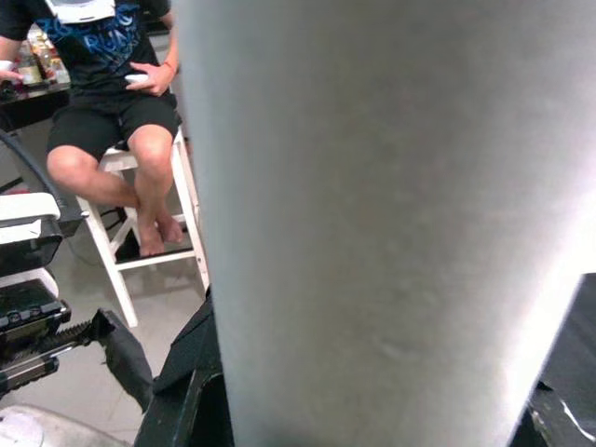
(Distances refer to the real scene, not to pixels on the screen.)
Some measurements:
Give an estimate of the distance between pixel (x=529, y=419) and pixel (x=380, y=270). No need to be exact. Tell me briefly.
Looks like 4cm.
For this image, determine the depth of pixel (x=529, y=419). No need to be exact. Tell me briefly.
The camera is 6cm from pixel (x=529, y=419).
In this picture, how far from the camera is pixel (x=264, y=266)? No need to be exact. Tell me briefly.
I'd estimate 5cm.
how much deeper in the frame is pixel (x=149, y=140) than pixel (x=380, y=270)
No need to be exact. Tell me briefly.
It's 110cm farther away.
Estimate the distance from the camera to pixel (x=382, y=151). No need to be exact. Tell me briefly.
Depth: 4cm.
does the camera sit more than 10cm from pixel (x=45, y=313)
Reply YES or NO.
YES
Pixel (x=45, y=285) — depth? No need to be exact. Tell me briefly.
Roughly 22cm.
